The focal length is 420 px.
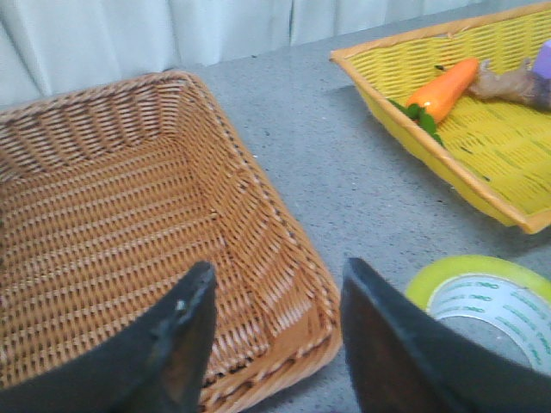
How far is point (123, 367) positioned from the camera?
6.2 centimetres

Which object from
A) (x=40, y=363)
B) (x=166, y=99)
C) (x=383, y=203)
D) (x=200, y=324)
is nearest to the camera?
(x=200, y=324)

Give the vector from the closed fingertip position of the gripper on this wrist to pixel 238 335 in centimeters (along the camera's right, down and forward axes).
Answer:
(-2.5, 6.4, 16.8)

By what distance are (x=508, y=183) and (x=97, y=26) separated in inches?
18.72

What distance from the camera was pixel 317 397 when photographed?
26.8 centimetres

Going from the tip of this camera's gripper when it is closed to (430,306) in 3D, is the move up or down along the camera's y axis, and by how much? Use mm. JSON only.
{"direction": "down", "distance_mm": 41}

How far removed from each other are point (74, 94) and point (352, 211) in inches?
11.25

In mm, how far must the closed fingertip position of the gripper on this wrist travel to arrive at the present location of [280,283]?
170

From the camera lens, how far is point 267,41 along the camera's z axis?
1.980ft

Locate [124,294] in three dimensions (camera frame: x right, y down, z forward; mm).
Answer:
(-110, 77, 310)

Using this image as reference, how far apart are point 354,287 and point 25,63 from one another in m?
0.542

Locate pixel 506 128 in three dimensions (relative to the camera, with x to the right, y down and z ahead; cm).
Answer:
(24.3, -6.4, 45.1)

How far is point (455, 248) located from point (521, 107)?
230mm

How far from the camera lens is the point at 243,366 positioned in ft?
0.887

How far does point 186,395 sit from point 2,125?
39.9 cm

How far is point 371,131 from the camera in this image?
0.470 m

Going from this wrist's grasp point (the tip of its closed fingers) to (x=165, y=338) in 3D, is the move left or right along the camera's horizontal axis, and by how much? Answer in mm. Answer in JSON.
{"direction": "left", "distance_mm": 18}

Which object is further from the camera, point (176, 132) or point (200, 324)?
point (176, 132)

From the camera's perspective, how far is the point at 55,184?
397mm

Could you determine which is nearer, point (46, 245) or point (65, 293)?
point (65, 293)

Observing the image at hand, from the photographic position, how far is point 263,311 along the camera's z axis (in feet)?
0.968

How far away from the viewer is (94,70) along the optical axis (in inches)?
21.29

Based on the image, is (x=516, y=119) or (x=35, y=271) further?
(x=516, y=119)

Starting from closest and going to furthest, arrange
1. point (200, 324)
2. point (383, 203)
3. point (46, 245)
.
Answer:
point (200, 324) < point (46, 245) < point (383, 203)

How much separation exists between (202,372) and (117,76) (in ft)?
1.753

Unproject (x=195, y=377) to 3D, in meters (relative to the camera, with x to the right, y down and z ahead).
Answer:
(-0.017, 0.040, 0.091)

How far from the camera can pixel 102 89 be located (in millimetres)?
415
